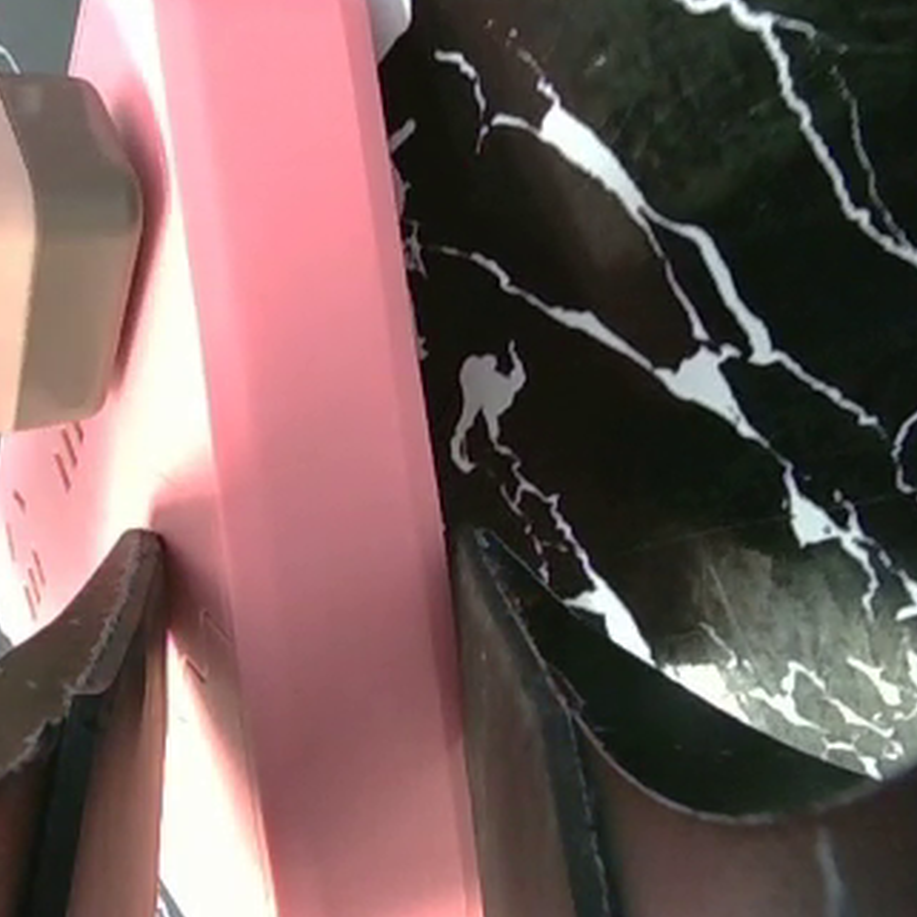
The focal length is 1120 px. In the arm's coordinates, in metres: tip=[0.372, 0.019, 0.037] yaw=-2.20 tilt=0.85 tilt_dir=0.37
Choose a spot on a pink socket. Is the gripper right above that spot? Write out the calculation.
Pink socket: pixel (258, 432)
Spot straight below the gripper: (466, 471)
Offset right in the picture ≈ 0.003 m
Offset up in the picture ≈ 0.025 m
Picture right, in the arm's axes = (cos(yaw), sin(yaw)) = (cos(-2.20), sin(-2.20)) = (-0.589, -0.808)
Picture up, in the arm's axes = (-sin(yaw), cos(yaw)) = (0.808, -0.589)
Move = offset right × picture right + offset up × picture up = 0.003 × (-0.589, -0.808) + 0.025 × (0.808, -0.589) = (0.018, -0.017) m
Goal = tip + move = (0.372, 0.019) + (0.018, -0.017) = (0.390, 0.002) m
Length of the move = √(0.018² + (-0.017)²) = 0.025 m
Lined up (within 0.02 m)? 0.025 ≥ 0.02, so no
